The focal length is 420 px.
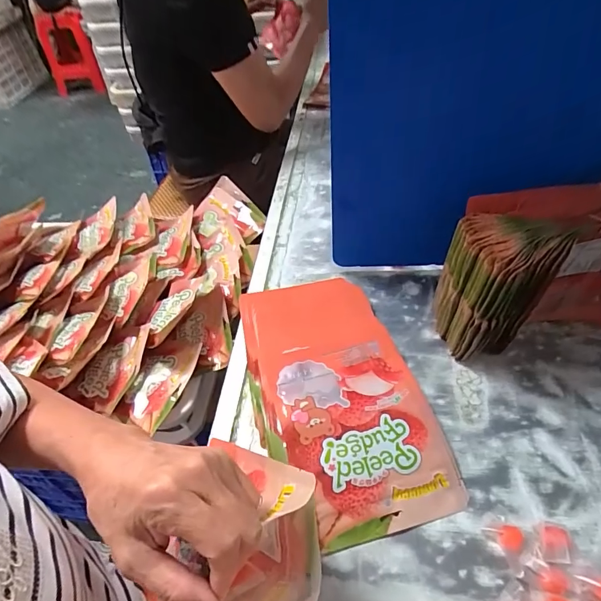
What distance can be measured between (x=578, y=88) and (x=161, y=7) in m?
0.691

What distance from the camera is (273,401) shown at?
0.451m

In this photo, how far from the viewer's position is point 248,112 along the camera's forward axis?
929 mm

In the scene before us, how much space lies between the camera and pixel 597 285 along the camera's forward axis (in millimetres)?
503

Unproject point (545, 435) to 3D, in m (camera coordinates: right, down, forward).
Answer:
(0.263, 0.147, 0.437)

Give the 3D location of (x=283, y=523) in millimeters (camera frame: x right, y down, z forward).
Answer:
(-13, 161, 281)

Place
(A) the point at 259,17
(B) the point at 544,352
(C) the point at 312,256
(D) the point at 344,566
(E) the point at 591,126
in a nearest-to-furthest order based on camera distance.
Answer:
(D) the point at 344,566 < (E) the point at 591,126 < (B) the point at 544,352 < (C) the point at 312,256 < (A) the point at 259,17

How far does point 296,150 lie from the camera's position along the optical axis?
95.3 cm

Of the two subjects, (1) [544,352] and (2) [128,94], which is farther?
(2) [128,94]

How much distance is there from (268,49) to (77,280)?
823 millimetres

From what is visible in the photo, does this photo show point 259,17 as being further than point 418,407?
Yes

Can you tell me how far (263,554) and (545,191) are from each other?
462mm

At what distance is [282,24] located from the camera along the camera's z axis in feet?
3.571

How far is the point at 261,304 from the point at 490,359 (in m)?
0.310

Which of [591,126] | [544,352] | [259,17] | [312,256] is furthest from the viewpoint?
[259,17]

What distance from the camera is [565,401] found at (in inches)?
18.36

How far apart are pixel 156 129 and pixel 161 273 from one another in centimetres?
45.9

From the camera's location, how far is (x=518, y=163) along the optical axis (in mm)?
450

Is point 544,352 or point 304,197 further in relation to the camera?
point 304,197

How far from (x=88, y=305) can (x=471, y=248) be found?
24.06 inches

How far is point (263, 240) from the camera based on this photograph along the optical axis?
722 millimetres

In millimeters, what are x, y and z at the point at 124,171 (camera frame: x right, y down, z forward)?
(-982, -697, 2397)

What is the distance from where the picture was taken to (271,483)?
29.5cm
